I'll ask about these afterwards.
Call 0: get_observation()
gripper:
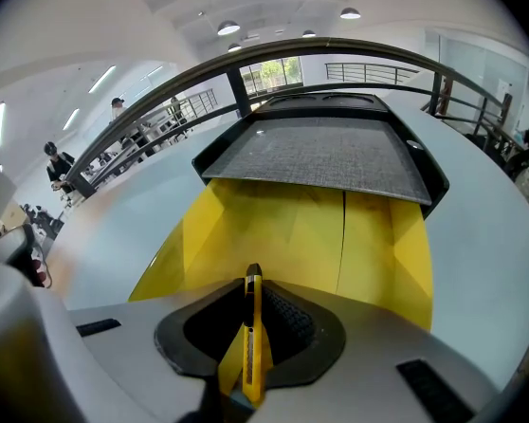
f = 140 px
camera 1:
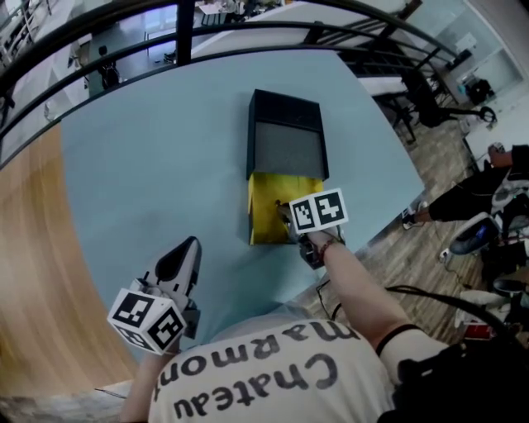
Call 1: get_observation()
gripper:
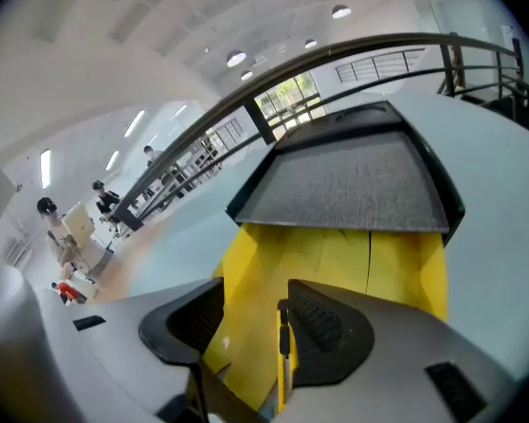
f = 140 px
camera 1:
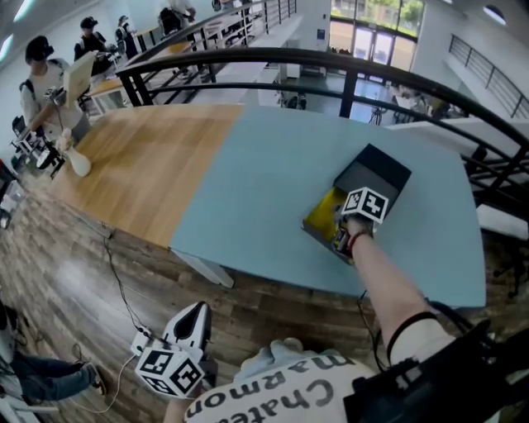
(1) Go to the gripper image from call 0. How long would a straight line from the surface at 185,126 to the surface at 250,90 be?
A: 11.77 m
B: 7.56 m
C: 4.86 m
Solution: B: 7.56 m
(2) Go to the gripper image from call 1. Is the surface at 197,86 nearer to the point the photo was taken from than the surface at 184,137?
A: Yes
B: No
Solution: B: No
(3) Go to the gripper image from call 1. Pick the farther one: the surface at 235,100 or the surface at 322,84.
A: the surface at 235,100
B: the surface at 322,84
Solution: B: the surface at 322,84
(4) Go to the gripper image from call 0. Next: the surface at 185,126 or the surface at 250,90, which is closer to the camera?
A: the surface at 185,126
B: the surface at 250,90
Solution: A: the surface at 185,126
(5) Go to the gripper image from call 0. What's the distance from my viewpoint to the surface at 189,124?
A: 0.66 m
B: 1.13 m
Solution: A: 0.66 m
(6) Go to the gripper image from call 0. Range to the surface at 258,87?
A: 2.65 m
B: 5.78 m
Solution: B: 5.78 m
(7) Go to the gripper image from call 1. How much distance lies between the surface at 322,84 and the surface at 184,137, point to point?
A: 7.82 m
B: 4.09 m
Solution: A: 7.82 m
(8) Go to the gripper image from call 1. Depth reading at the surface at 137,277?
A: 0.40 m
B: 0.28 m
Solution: A: 0.40 m
